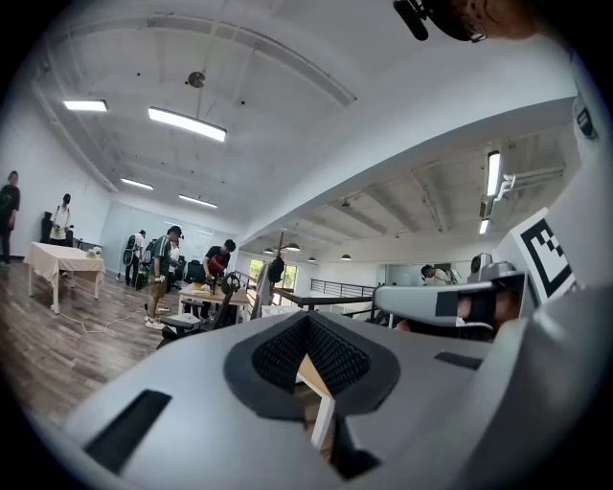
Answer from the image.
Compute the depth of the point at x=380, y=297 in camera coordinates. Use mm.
~112 mm
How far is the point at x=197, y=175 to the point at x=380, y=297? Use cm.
~516.1 cm
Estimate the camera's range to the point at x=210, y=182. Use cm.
~383.7 cm
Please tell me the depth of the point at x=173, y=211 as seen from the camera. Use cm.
~374.2 cm
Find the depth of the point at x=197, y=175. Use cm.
~349.6 cm
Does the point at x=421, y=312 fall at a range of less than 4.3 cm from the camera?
no
